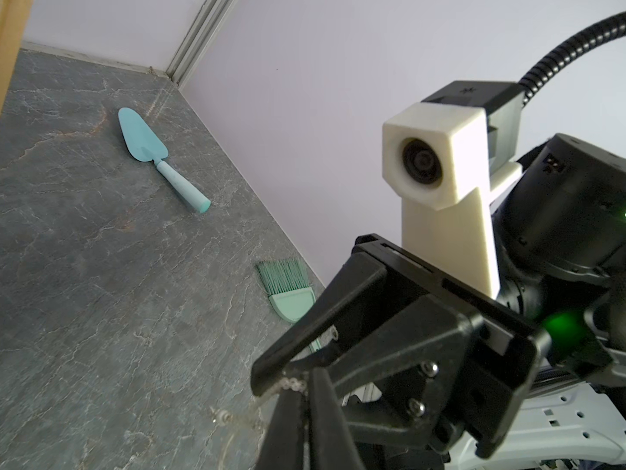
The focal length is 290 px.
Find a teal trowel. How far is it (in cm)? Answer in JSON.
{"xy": [147, 148], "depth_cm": 48.1}
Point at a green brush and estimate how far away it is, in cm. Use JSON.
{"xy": [286, 282], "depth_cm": 55.1}
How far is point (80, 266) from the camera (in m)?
0.321
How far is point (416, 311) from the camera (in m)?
0.112
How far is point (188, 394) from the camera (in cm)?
32.7
